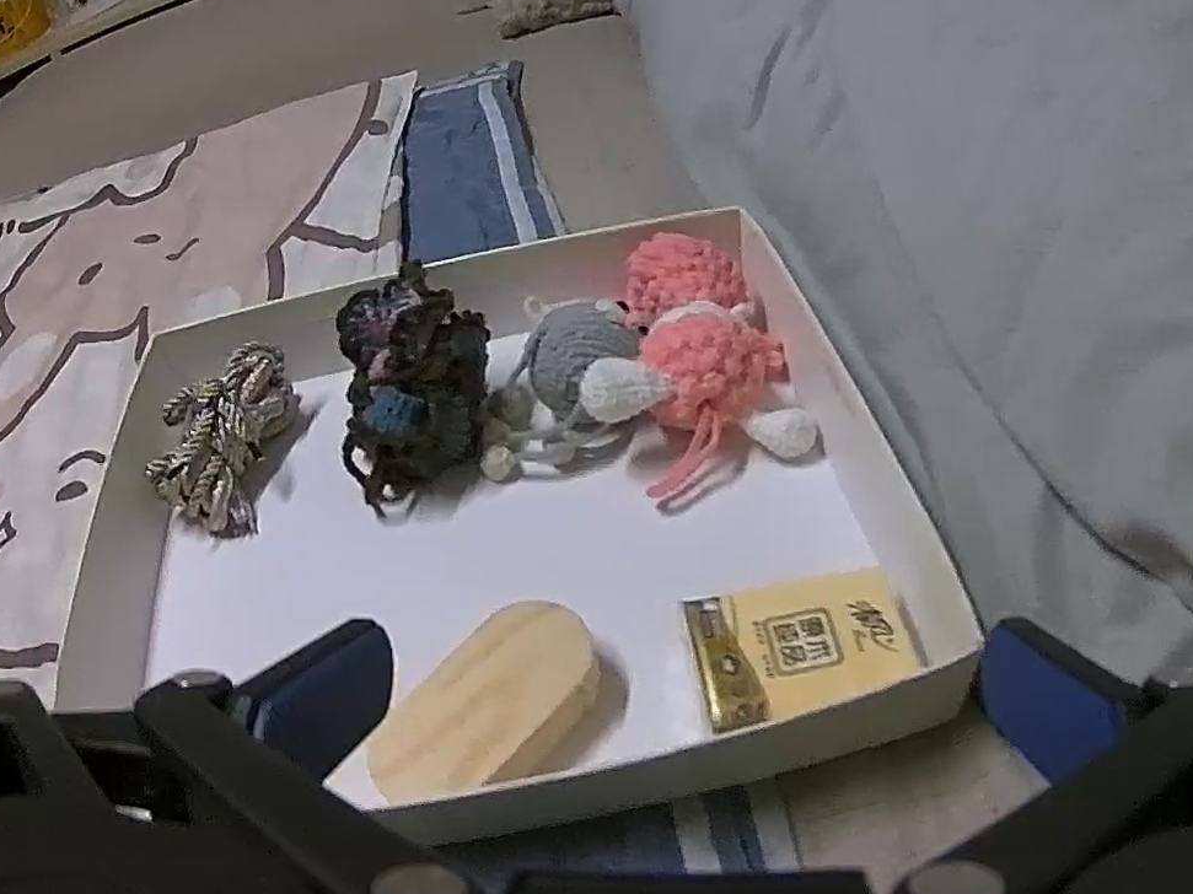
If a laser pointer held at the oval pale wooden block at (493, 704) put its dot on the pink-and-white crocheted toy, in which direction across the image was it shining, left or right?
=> right
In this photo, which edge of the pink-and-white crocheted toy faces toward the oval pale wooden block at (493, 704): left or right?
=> left
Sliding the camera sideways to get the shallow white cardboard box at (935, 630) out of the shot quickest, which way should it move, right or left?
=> left
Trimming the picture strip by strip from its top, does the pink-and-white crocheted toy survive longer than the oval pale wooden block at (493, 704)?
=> no
